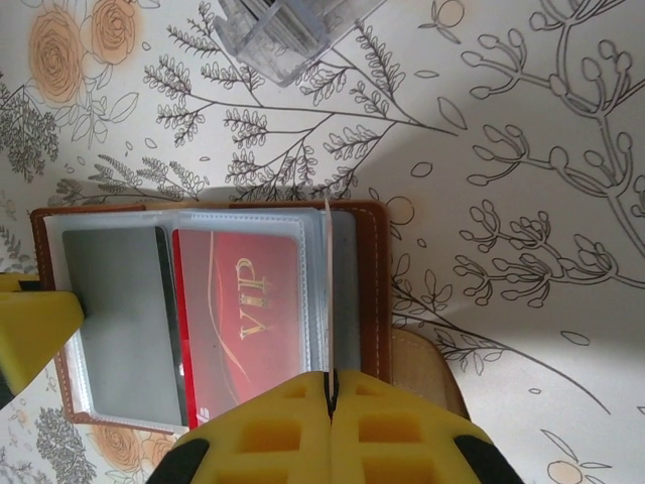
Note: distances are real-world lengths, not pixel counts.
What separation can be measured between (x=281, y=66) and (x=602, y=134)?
0.093 meters

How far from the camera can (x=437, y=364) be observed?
0.121 meters

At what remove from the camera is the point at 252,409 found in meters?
0.073

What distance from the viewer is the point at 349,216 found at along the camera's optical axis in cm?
11.9

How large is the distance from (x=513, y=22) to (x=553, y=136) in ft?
0.100

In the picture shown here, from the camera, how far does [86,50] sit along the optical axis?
16.8 centimetres

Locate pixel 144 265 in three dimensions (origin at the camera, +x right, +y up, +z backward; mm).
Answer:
(-71, -9, -155)

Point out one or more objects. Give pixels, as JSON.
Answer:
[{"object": "thin leaf", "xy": [328, 282]}]

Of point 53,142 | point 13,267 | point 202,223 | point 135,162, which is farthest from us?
point 13,267

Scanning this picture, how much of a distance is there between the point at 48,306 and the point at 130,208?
0.049 meters

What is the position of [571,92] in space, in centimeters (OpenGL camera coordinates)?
(6.0, 3.7, -9.5)

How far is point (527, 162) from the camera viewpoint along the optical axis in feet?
0.337

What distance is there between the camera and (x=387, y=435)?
0.236 feet

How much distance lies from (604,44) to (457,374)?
3.77 inches

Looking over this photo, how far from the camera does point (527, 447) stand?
0.116 m

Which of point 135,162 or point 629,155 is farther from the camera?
point 135,162

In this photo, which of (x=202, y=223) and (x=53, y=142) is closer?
(x=202, y=223)

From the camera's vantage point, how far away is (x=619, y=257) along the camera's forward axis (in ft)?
0.320
